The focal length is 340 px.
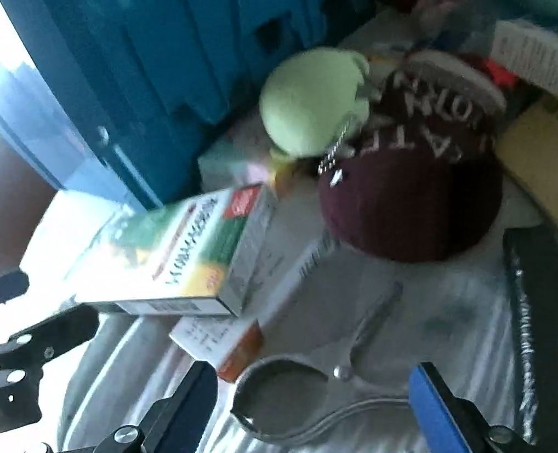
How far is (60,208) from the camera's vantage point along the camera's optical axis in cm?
36.5

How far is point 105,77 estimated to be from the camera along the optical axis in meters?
0.139

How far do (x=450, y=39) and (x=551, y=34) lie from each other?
0.086m

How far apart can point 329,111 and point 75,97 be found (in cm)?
12.7

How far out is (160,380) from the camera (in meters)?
0.183

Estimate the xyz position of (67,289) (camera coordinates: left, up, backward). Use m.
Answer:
(0.197, -0.050, -0.264)

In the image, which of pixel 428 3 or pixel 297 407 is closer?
pixel 297 407

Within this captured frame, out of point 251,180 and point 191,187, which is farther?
point 191,187

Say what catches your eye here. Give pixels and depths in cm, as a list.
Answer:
- maroon lettered pouch (408,187): 15.8 cm
- pale green plush ball (315,102): 17.0 cm

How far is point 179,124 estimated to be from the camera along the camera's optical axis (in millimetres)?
229

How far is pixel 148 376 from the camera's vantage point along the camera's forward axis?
0.612 feet

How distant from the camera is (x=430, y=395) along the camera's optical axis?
7.8 cm

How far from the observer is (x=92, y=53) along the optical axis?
5.03 inches

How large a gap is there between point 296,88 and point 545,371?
187mm

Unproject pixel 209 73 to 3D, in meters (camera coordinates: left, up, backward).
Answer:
(0.044, 0.094, -0.188)

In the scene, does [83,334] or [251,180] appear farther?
[251,180]

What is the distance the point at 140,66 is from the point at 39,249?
295mm

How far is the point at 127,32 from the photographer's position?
0.136m
